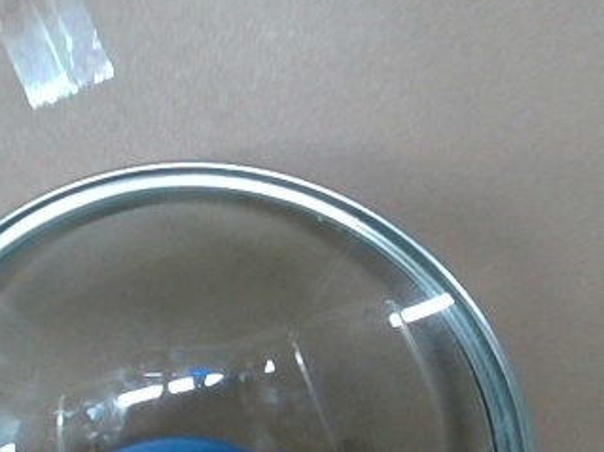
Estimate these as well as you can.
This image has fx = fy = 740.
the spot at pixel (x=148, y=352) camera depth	18.2cm.
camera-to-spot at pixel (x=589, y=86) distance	20.9cm.
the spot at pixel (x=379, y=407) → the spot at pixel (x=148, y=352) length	6.1cm.
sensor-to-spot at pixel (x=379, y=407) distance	18.9cm.
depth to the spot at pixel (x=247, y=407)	18.4cm.
